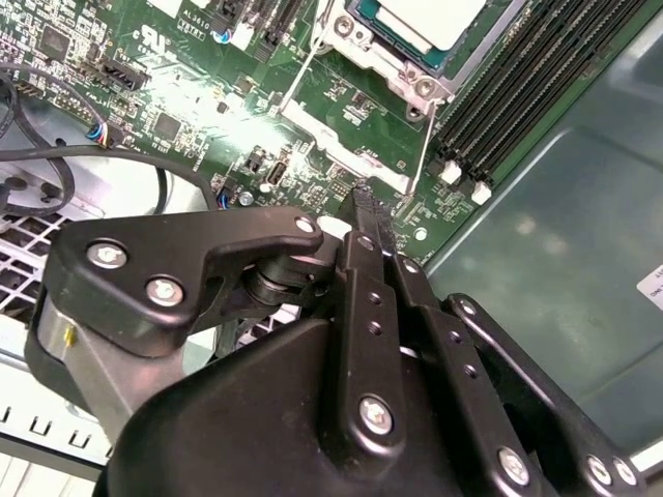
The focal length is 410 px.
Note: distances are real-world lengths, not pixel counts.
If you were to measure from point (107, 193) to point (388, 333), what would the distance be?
21.6 centimetres

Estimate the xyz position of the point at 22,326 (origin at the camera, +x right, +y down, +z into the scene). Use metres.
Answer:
(-0.133, 0.035, 0.176)

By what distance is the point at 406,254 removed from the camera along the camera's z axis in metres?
0.245

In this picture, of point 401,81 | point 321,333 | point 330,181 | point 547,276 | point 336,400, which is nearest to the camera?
point 336,400

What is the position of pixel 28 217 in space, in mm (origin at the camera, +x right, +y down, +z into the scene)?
(-165, -16, 222)

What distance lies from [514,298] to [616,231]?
0.157 feet

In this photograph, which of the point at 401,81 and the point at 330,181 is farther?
the point at 330,181

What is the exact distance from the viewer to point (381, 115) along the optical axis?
204mm

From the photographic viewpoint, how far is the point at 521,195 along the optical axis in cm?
20.6

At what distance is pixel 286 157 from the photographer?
0.705 feet

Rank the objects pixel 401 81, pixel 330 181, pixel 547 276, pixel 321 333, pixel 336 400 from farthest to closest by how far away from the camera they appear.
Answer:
pixel 330 181
pixel 401 81
pixel 547 276
pixel 321 333
pixel 336 400

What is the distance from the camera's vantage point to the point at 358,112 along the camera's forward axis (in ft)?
0.667

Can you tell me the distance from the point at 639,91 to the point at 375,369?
182 millimetres

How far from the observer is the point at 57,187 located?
239 millimetres

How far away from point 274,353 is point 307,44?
6.27 inches

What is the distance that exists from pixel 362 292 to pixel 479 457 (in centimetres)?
4.1

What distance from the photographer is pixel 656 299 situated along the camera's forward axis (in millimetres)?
126

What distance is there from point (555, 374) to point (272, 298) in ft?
0.342

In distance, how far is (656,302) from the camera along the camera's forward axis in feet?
0.410

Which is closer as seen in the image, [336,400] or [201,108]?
[336,400]

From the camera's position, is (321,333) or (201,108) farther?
(201,108)

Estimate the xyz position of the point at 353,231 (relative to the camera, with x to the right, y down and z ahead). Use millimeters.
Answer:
(7, -5, 124)

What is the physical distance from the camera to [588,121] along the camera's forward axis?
0.620 ft
